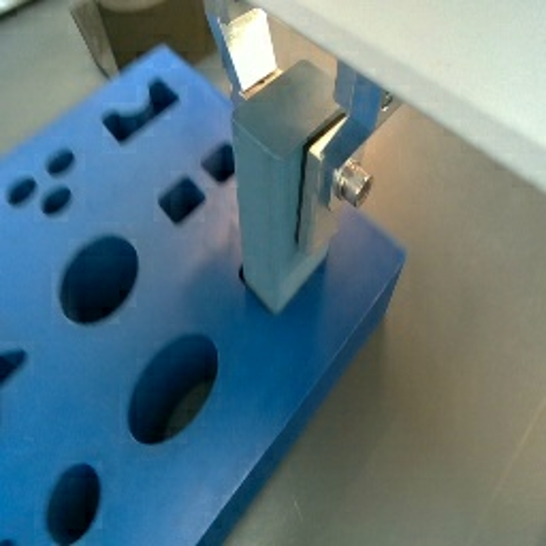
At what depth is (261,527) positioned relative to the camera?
169mm

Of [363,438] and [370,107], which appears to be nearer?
[370,107]

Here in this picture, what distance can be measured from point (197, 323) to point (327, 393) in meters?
0.081

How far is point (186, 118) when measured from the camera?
229 millimetres

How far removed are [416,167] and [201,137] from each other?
17.1 cm

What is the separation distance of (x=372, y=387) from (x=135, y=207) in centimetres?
16.1

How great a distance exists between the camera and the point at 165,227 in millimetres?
190

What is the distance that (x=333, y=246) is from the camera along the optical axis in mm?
179

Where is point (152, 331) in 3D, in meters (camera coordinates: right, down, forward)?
(-0.055, 0.021, 0.162)

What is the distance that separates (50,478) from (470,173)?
30.7 cm

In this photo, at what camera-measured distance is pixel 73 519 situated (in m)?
0.144

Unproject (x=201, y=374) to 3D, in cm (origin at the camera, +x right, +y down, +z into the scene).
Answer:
(-3.8, 4.3, 19.4)

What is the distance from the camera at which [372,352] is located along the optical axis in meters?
0.205

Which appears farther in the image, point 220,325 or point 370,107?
point 220,325

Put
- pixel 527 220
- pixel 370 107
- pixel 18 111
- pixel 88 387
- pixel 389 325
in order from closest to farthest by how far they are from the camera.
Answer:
pixel 370 107 < pixel 88 387 < pixel 389 325 < pixel 527 220 < pixel 18 111

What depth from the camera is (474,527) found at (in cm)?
16.5

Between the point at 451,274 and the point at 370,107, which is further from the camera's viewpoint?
the point at 451,274

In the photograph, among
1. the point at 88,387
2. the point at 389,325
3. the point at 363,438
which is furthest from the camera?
the point at 389,325

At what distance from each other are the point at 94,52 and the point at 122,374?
30.1cm

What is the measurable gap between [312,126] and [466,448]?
6.27 inches

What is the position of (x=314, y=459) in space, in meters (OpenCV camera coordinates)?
(0.026, 0.075, 0.181)

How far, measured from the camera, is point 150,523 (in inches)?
5.03

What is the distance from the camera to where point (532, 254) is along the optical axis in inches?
9.04
